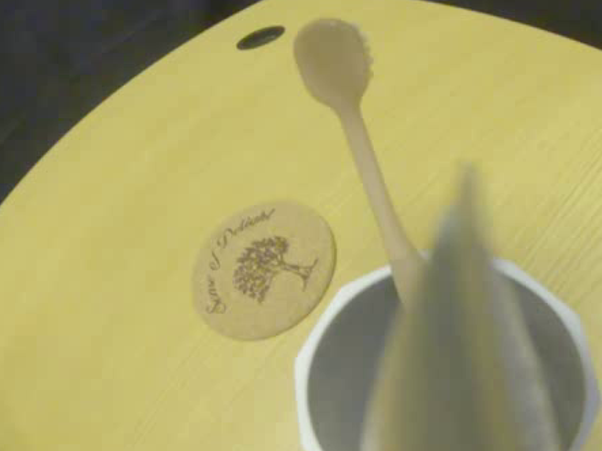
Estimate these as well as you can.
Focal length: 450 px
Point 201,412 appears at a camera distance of 23.0 centimeters.
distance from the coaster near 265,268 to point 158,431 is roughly 13.2 centimeters
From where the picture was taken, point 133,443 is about 23.6 centimeters away.
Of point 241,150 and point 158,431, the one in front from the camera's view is point 158,431.
